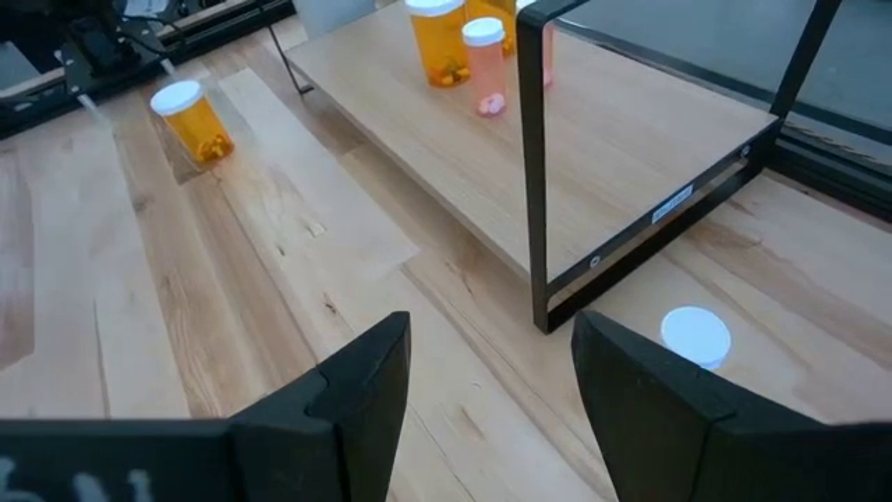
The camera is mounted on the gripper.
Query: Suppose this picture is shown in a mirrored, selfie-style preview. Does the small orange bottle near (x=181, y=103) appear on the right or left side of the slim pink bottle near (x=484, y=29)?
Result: Right
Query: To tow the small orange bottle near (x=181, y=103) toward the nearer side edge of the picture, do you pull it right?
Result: No
